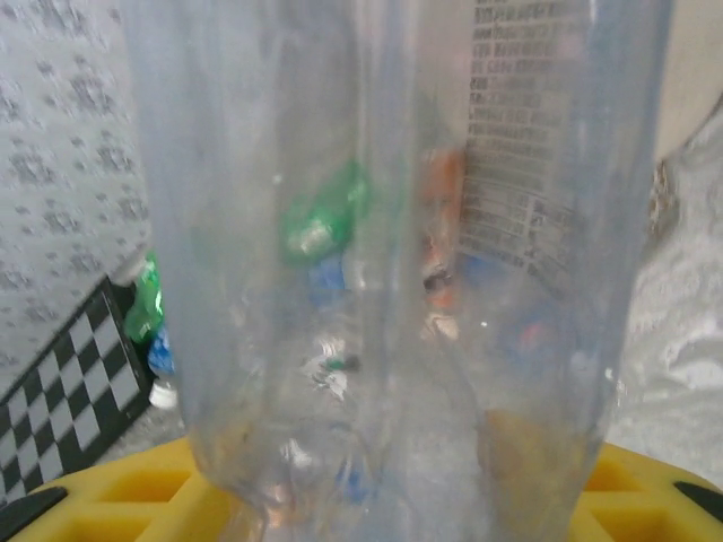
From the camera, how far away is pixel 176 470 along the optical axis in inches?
2.77

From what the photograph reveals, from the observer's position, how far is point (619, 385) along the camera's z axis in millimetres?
328

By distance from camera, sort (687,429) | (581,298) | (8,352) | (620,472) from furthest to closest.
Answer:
1. (8,352)
2. (687,429)
3. (581,298)
4. (620,472)

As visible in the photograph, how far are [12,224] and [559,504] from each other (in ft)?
2.201

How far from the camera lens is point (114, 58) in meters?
0.465

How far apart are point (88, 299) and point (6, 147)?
217mm

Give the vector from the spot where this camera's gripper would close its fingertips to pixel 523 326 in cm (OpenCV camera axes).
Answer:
(8.5, -0.6, 14.4)

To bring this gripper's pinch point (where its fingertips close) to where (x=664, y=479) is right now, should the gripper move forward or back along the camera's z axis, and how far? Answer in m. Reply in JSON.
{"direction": "back", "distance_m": 0.030}

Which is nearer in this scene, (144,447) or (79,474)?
(79,474)

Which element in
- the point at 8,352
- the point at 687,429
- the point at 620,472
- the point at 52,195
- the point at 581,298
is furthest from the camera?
the point at 8,352

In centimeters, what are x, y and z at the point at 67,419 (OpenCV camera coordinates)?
(-38.3, 19.2, 56.6)

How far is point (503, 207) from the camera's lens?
230mm

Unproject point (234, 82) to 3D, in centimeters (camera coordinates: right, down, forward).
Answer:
(-7.1, -10.5, 24.3)

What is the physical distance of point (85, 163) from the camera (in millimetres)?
531

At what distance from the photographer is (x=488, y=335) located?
22.5 centimetres

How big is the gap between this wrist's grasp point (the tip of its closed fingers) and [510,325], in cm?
15.9

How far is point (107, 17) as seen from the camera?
1.425 feet

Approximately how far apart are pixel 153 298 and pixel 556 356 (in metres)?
0.449

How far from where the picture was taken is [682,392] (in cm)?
31.0

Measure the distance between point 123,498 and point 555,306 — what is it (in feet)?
0.751

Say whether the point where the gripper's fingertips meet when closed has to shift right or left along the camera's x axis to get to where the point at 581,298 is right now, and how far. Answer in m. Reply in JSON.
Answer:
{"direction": "right", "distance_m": 0.122}

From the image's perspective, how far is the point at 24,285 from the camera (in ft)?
2.009

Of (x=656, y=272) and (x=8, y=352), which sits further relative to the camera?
(x=8, y=352)

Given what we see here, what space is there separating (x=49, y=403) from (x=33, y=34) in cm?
45.5

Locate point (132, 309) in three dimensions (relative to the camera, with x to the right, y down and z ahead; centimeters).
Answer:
(-27.9, 4.7, 53.2)

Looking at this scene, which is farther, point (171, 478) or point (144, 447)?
point (144, 447)
